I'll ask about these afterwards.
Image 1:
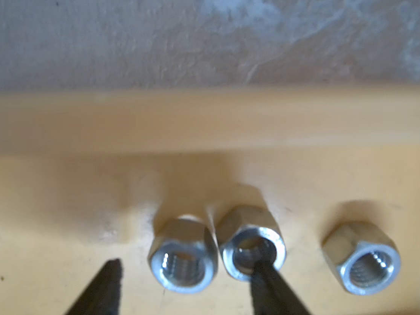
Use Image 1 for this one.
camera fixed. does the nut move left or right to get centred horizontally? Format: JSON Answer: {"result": "left"}
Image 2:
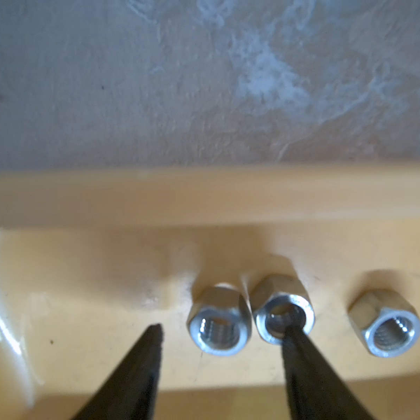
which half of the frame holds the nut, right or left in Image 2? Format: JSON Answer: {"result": "right"}
